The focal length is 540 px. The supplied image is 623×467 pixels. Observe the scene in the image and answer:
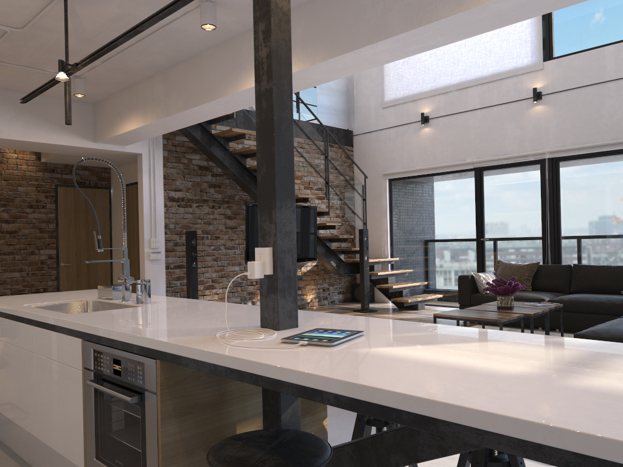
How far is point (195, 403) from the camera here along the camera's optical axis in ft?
6.20

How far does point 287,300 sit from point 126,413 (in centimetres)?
73

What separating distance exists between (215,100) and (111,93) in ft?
6.22

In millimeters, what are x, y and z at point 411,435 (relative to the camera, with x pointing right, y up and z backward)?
(279, -540, -1506)

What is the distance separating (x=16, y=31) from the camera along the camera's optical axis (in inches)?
160

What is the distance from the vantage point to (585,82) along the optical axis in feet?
21.9

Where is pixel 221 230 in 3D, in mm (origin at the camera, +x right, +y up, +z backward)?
(-1226, 159, -7370)

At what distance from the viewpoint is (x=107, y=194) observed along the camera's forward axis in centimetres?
804

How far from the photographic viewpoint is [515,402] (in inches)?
39.6

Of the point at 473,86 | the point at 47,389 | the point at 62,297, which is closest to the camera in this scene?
the point at 47,389

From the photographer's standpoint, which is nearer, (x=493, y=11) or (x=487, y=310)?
(x=493, y=11)

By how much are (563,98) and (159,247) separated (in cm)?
543

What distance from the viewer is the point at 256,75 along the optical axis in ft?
6.44

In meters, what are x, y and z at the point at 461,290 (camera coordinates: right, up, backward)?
(1.82, -0.60, -6.56)

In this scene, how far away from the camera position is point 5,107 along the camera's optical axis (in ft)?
18.1

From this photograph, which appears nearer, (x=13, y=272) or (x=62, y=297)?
(x=62, y=297)

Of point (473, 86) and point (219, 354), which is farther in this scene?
point (473, 86)

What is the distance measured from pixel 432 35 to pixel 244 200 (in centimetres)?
482

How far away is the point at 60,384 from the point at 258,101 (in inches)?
61.4

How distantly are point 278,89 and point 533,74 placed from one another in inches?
246

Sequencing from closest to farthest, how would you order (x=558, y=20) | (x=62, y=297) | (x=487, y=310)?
(x=62, y=297) < (x=487, y=310) < (x=558, y=20)

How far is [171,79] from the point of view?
195 inches

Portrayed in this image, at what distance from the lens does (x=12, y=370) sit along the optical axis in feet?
9.58
